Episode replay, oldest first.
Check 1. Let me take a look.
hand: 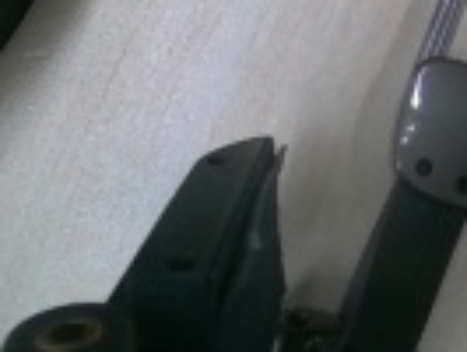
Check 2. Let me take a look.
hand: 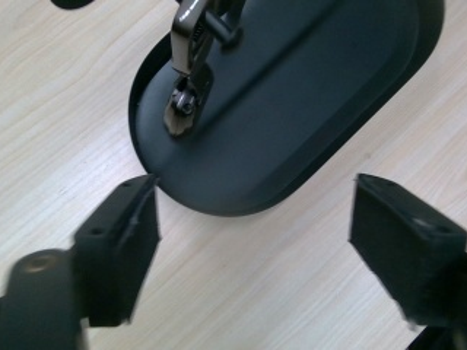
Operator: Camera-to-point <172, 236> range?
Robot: 10.1 inches
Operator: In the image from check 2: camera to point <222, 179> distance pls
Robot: 10.4 inches
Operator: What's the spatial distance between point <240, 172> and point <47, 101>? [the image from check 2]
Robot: 6.5 inches
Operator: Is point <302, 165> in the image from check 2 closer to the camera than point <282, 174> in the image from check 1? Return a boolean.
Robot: false
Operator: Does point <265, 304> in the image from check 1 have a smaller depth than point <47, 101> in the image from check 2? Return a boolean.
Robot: true
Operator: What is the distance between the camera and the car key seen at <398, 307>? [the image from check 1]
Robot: 4.4 inches
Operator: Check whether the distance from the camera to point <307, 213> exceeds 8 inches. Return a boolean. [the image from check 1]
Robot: false
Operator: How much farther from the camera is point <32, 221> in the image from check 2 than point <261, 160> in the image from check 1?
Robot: 5.8 inches
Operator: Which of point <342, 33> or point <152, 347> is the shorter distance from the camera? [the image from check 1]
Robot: point <152, 347>
